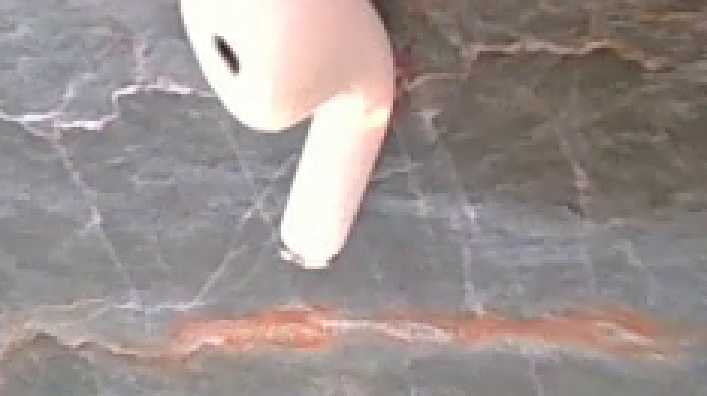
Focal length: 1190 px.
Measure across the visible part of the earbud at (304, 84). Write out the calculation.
Actual span ≈ 1.4 cm
Opposite edges: (233, 117), (387, 47)
Apparent span = √((387 - 233)² + (117 - 47)²) = 169 px
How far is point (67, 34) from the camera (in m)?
0.109
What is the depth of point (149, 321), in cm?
12.8
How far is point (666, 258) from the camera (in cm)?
10.4
